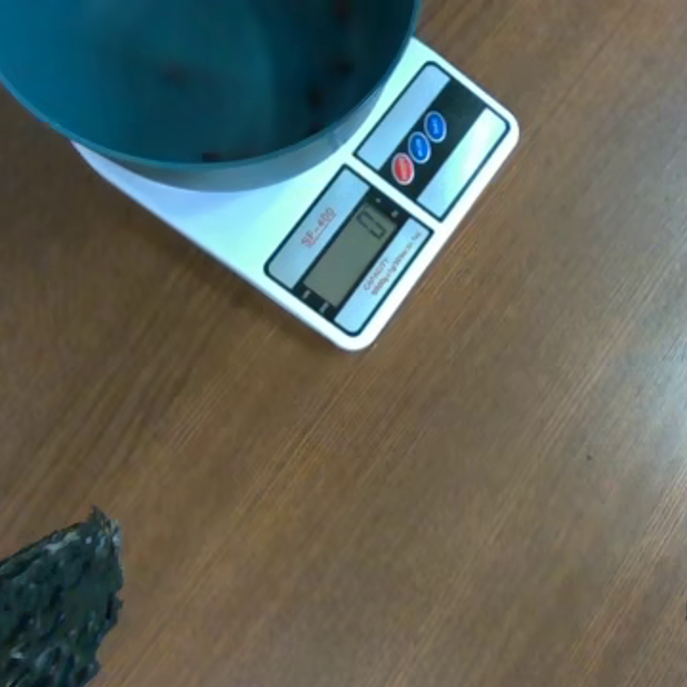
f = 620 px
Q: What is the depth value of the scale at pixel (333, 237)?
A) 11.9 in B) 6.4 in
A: A
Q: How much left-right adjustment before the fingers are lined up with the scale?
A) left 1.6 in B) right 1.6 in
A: A
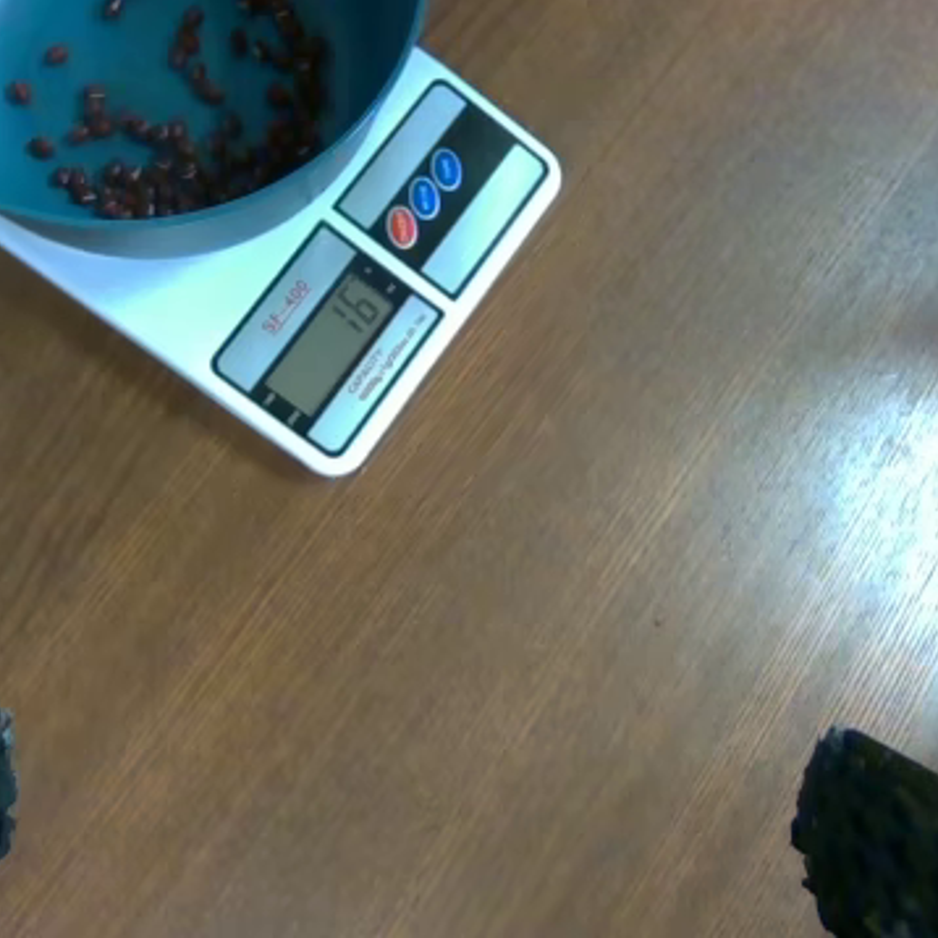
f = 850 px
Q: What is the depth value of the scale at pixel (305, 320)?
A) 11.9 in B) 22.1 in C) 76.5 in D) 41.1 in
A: A
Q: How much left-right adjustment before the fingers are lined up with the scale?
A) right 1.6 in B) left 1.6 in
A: B
